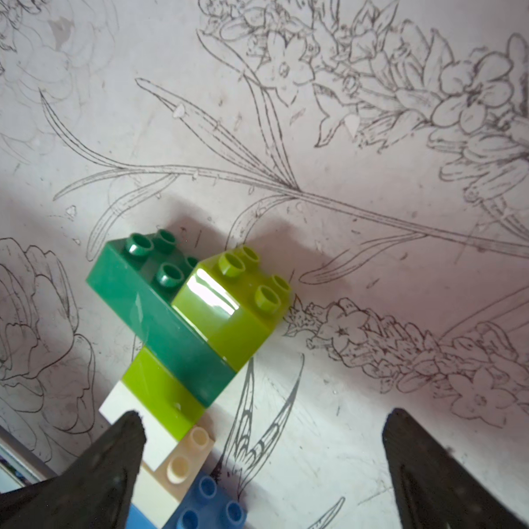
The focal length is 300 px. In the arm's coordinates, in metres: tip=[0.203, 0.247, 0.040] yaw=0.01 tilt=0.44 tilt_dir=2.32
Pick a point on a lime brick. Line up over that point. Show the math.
Lime brick: at (233, 302)
Where the gripper would land: (289, 373)
Gap right in the image ≈ -0.012 m
Gap up in the image ≈ 0.038 m
Image right, in the arm's axes = (cos(yaw), sin(yaw)) = (cos(0.01), sin(0.01)) = (1.000, 0.010)
Image up, in the arm's axes = (-sin(yaw), cos(yaw)) = (-0.010, 1.000)
Move = gap right × image right + gap up × image up = -0.012 × (1.000, 0.010) + 0.038 × (-0.010, 1.000) = (-0.012, 0.038) m
Target = tip + move = (0.203, 0.247) + (-0.012, 0.038) = (0.191, 0.285) m
Length of the move = √((-0.012)² + 0.038²) = 0.040 m
Lined up already (within 0.02 m)? 0.040 ≥ 0.02, so no
